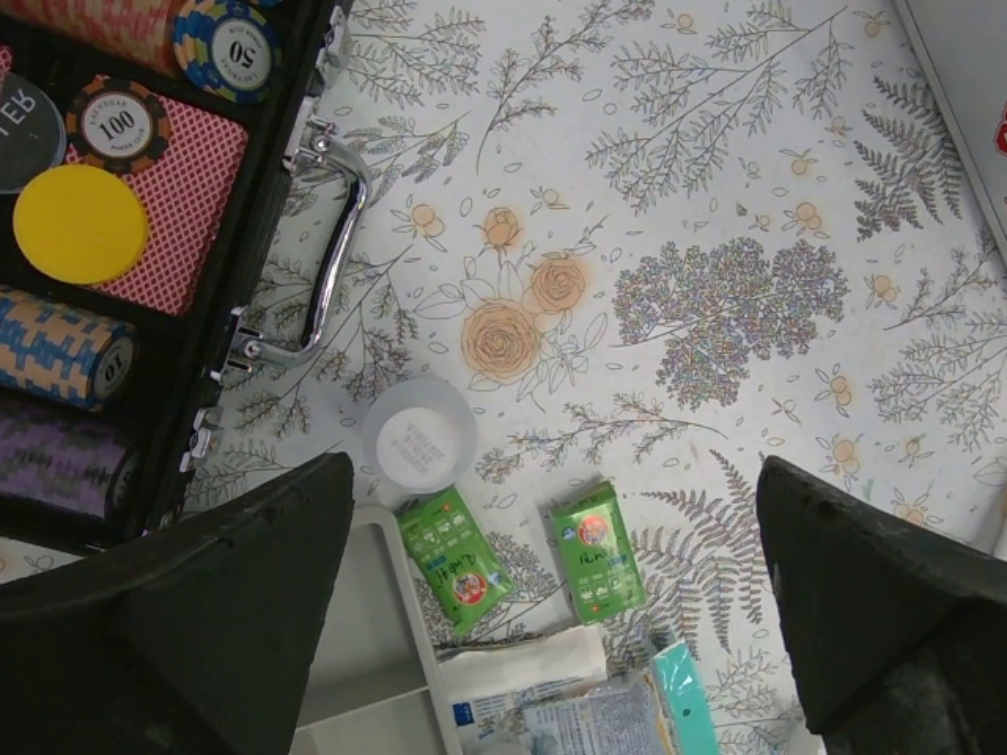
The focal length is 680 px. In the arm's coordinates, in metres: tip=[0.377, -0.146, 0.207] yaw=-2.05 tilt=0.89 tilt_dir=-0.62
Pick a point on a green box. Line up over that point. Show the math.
Green box: at (598, 567)
Where the gripper would land: (487, 425)
Offset right in the image: about 0.054 m
Offset up in the image: about -0.069 m
Image right, in the arm's axes = (cos(yaw), sin(yaw)) = (cos(-2.05), sin(-2.05)) = (-0.461, -0.887)
Image up, in the arm's axes = (-sin(yaw), cos(yaw)) = (0.887, -0.461)
Move = offset right * image right + offset up * image up = 0.054 * (-0.461, -0.887) + (-0.069) * (0.887, -0.461) = (-0.086, -0.016) m
Goal = tip + move = (0.377, -0.146) + (-0.086, -0.016) = (0.291, -0.162) m
Length of the move = sqrt((-0.086)^2 + (-0.016)^2) = 0.087 m
Already lined up (within 0.02 m)? 0.087 >= 0.02, so no
